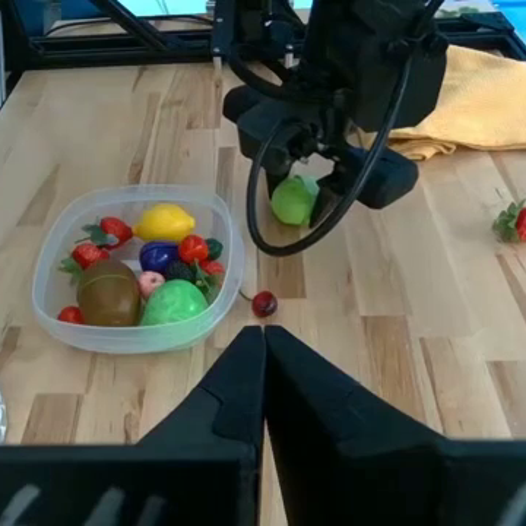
Does the ball surpass 100 millimetres in width? Reply YES or NO. -> NO
please estimate depth for the ball
Measure in mm. -> 450 millimetres
